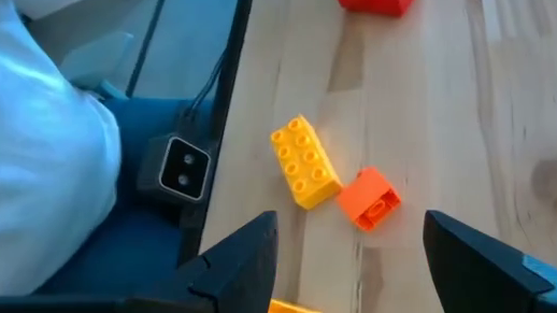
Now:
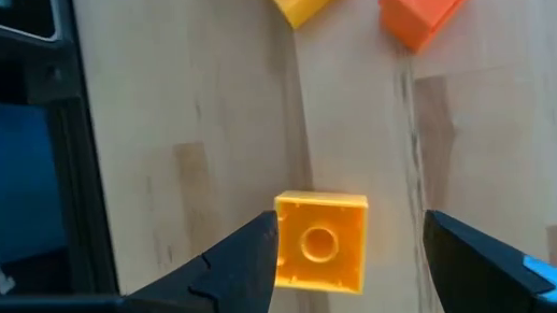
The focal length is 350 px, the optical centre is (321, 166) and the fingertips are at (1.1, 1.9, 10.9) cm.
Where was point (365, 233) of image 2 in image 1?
out of view
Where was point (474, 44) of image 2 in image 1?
[400, 233]
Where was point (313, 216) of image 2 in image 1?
out of view
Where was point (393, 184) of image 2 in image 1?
[341, 306]
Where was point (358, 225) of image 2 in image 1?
out of view
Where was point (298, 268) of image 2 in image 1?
out of view
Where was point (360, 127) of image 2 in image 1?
[330, 270]
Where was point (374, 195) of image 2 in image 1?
out of view
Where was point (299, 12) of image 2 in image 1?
[307, 203]
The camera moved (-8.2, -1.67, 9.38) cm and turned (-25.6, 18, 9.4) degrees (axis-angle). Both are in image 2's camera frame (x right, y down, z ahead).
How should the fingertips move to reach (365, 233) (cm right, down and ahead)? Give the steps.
In image 1: out of view, so can't triangulate
Depth ≈ 12.3 cm
Right of the camera = (x - centre x) * depth / focal length = (365 - 321) * 12.3 / 350 = 1.5 cm
Down from the camera = (y - centre y) * depth / focal length = (233 - 166) * 12.3 / 350 = 2.4 cm
Offset = (right, down, depth) - fingertips = (1.5, 2.4, 12.3) - (1.1, 1.9, 10.9) = (0.4, 0.5, 1.4) cm
Between the fingers? maybe
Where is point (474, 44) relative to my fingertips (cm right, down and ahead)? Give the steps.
In image 1: (400, 233)
Lens distortion: small
Corrected for the turn = (400, 233) rotated by (25.6, -18, -9.4) degrees = (284, 69)
Parallax in x = 284 - 474 = -190 px
Pixels from centre = 284 - 321 = -37 px
Depth = (focal length * move right - pixels from centre * move ahead) / parallax = (350 * (-8.2) - (-37) * 9.38) / (-190) = (-2870 - (-347.06)) / (-190) = -2522.94 / (-190) = 13.3 cm
Right of the camera = (x - centre x) * depth / focal length = (474 - 321) * 13.3 / 350 = 5.8 cm
Down from the camera = (y - centre y) * depth / focal length = (44 - 166) * 13.3 / 350 = -4.6 cm
Offset = (right, down, depth) - fingertips = (5.8, -4.6, 13.3) - (1.1, 1.9, 10.9) = (4.7, -6.5, 2.4) cm
Between the fingers? no
